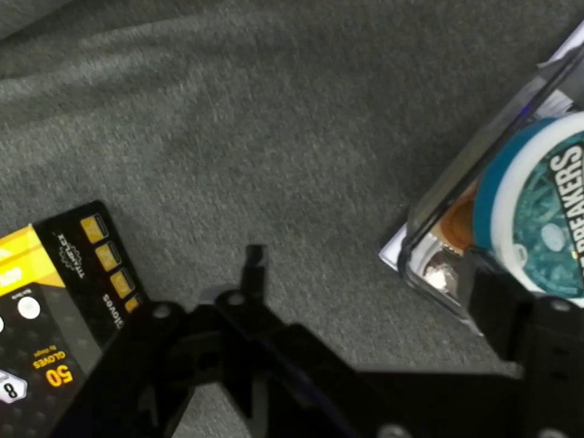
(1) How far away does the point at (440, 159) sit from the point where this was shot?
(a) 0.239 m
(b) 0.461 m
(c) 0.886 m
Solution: (a)
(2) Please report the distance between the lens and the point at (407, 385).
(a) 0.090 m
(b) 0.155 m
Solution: (a)
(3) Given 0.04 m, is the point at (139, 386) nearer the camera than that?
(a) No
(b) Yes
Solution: (a)
